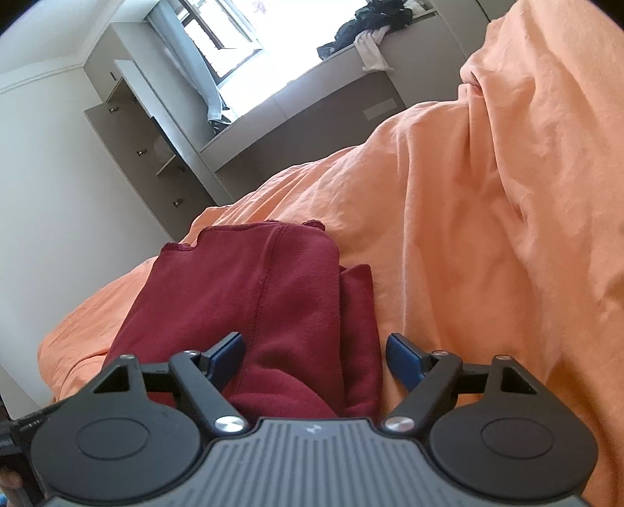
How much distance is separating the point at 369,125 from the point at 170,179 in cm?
170.0

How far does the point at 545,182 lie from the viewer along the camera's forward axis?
5.44 inches

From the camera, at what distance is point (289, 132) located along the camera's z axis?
2.108 metres

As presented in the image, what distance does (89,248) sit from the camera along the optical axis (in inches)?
59.04

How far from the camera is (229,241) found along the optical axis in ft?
0.720

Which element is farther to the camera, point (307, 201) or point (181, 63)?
point (181, 63)

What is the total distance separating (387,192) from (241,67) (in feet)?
8.234

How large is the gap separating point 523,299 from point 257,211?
0.502m

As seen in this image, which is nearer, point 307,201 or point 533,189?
point 533,189

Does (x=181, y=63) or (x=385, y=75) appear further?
(x=181, y=63)

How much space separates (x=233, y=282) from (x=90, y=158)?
7.688 ft

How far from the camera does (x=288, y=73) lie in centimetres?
198.3

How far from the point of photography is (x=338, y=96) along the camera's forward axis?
1.862m

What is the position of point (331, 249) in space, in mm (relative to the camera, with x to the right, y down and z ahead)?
(9, -16, 177)

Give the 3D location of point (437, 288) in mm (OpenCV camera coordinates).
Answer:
(75, 8, 171)

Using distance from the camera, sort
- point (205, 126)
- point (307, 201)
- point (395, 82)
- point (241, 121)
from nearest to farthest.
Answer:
1. point (307, 201)
2. point (395, 82)
3. point (241, 121)
4. point (205, 126)

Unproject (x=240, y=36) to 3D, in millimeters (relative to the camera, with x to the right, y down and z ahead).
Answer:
(-607, -1900, 1650)

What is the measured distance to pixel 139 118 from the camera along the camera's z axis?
194.6 cm

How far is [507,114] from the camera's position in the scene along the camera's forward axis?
19.6 cm

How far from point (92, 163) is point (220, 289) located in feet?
7.600

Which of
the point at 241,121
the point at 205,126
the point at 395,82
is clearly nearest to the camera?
the point at 395,82

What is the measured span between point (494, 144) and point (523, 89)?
0.376 feet

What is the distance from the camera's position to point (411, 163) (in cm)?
24.0
